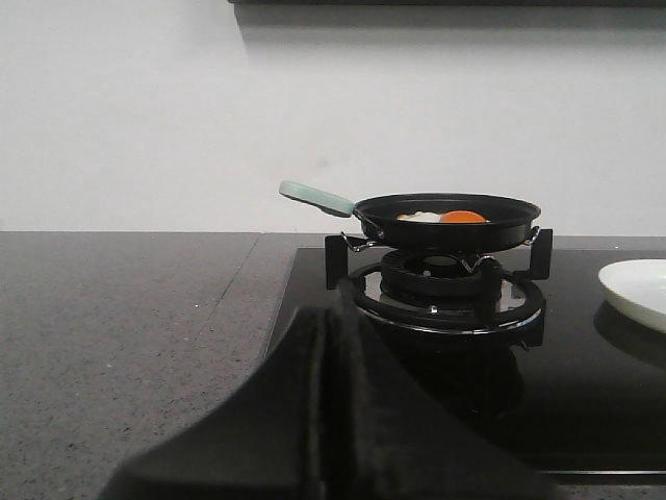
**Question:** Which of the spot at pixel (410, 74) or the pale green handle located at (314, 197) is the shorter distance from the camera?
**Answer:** the pale green handle located at (314, 197)

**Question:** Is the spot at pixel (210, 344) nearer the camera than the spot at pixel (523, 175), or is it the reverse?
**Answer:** the spot at pixel (210, 344)

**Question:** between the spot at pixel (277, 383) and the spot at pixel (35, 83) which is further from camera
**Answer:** the spot at pixel (35, 83)

